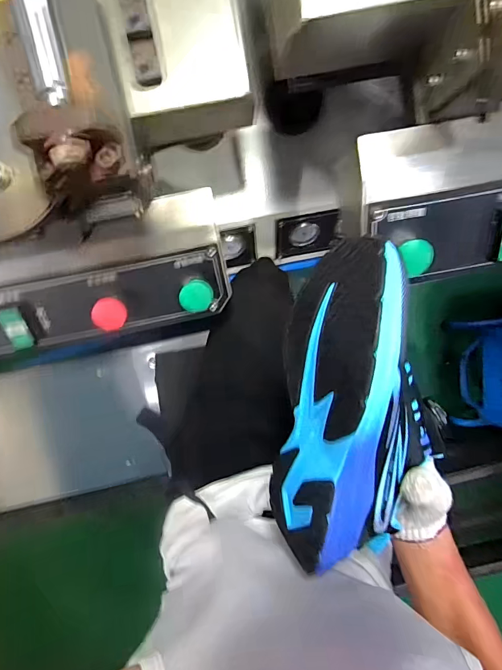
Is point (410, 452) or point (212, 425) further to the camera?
point (212, 425)

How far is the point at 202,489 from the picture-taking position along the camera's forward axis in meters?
0.532

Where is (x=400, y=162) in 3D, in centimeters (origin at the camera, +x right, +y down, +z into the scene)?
(14.3, -16.4, 35.7)

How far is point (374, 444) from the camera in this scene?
0.856 ft

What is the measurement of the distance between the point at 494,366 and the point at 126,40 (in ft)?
4.619

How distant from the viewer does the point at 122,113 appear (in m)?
0.312

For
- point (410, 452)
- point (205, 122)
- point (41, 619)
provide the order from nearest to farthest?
point (410, 452)
point (205, 122)
point (41, 619)

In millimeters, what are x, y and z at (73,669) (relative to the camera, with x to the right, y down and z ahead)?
(-303, 571, 641)

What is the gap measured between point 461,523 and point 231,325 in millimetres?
1782

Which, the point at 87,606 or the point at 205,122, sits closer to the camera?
the point at 205,122

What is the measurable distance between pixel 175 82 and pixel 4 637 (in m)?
0.832

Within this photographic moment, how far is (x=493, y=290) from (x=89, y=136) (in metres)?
1.630

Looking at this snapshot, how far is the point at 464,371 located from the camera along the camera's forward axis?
1379 mm

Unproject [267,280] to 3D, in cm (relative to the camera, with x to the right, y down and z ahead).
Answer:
(2.6, -8.5, 58.4)

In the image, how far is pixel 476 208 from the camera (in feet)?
1.230

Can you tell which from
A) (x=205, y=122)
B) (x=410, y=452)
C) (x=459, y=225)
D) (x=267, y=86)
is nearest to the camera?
(x=410, y=452)

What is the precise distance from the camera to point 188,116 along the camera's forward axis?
42.1 cm

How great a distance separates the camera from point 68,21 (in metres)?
0.305

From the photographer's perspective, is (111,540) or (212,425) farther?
(111,540)

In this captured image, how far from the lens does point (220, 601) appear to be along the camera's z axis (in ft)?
0.938

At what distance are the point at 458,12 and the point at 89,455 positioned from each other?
82.9 cm

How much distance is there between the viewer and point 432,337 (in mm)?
1401

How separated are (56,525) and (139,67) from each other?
734 millimetres
